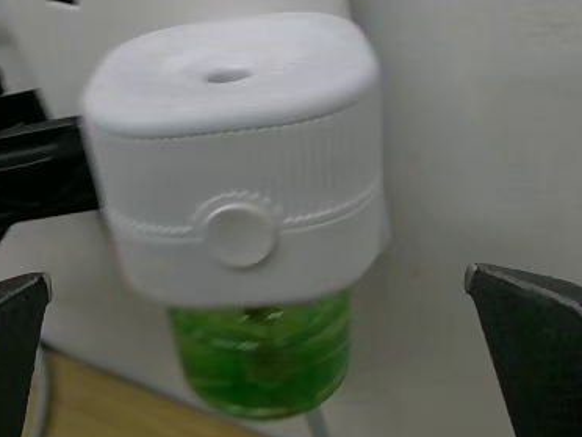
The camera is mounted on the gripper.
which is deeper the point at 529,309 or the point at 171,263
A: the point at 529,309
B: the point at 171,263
B
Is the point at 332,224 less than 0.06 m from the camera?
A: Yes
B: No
B
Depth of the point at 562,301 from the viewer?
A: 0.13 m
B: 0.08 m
B
